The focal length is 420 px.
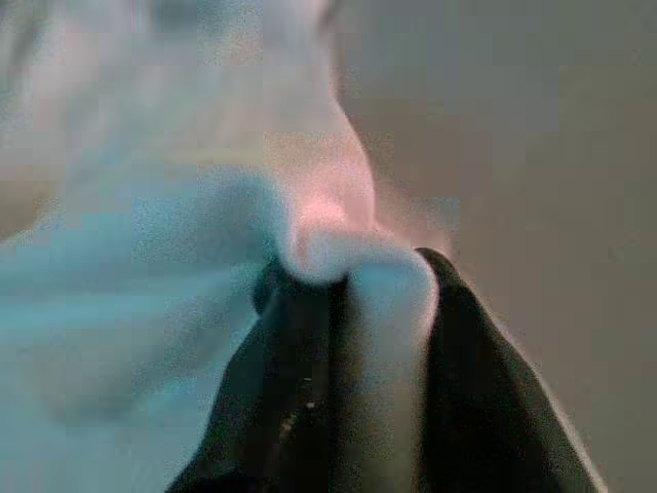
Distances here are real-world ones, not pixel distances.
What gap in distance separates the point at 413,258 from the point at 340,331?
17mm

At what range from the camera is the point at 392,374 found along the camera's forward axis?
2.53 inches

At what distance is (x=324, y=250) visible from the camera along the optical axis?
7.0 cm

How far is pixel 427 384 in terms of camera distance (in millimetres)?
63

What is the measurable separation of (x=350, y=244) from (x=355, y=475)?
0.116 ft

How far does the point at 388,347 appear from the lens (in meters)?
0.065

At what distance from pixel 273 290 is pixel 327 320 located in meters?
0.011

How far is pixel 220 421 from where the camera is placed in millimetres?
58

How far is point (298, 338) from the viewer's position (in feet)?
0.199

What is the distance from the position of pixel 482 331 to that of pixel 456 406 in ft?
0.038

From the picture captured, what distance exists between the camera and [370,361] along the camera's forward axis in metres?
0.065

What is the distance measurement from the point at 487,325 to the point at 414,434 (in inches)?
0.78

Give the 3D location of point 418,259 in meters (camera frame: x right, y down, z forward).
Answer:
(0.014, 0.003, 0.067)

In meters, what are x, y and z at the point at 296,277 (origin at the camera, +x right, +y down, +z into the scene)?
(-0.005, 0.006, 0.070)

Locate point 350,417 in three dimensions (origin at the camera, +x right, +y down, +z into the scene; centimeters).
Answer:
(0.3, 2.7, 6.4)

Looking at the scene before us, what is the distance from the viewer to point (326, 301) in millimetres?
67

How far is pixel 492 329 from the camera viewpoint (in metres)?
0.062

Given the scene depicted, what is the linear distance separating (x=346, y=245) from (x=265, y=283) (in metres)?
0.016
